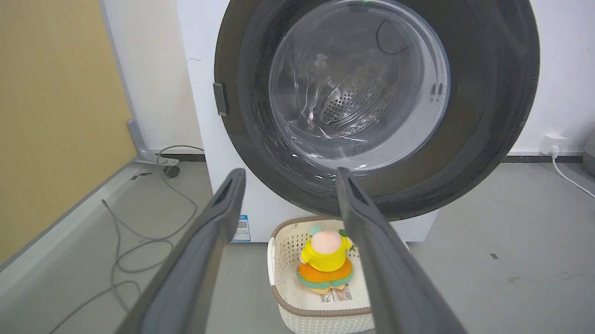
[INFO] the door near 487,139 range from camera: 34.1 centimeters.
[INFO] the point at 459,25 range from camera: 34.0 centimeters.
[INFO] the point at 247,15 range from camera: 36.8 centimeters.
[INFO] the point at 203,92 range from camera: 45.9 centimeters.
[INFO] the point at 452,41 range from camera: 36.4 centimeters.
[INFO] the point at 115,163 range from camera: 94.6 centimeters.
